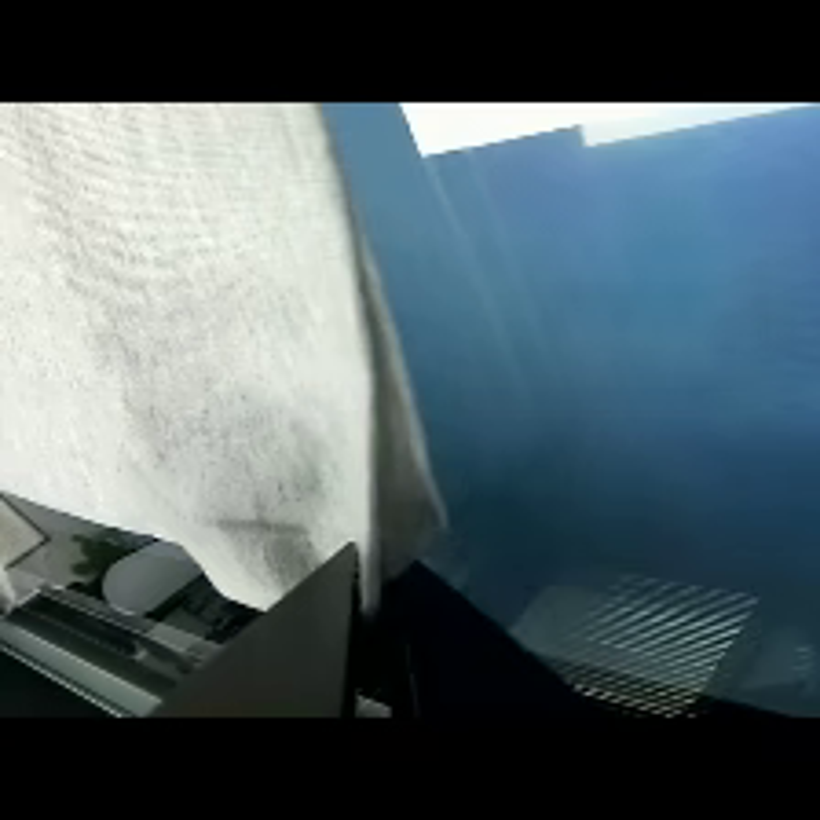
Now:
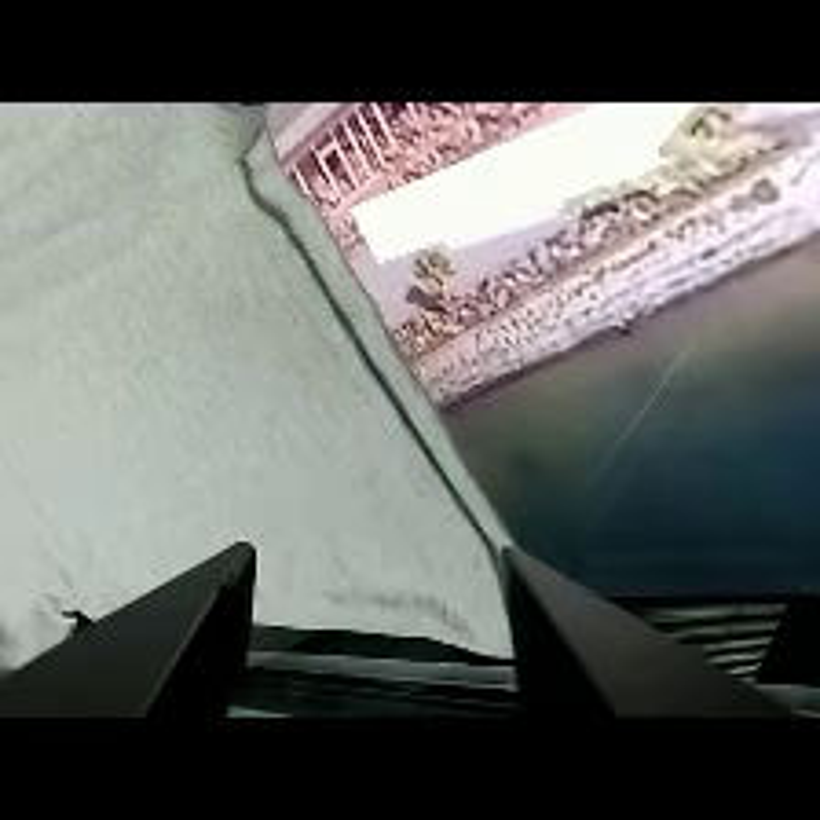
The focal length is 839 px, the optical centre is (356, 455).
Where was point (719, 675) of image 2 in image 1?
on the gripper
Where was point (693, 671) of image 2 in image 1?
on the gripper
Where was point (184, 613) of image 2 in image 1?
on the gripper
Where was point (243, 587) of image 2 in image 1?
on the gripper
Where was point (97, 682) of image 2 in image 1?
on the gripper
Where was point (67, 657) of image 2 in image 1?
on the gripper
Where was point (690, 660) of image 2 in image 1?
on the gripper
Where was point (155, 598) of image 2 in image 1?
on the gripper
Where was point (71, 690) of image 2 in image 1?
on the gripper
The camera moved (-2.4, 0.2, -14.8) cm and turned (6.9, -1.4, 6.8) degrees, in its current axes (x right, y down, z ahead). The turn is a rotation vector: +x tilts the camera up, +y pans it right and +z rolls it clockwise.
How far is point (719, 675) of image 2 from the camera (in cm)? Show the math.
In image 1: it moves with the camera, so can't triangulate
Depth by eye ≈ 11.0 cm
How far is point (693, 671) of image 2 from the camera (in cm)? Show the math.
In image 1: it moves with the camera, so can't triangulate
Depth by eye ≈ 11.0 cm
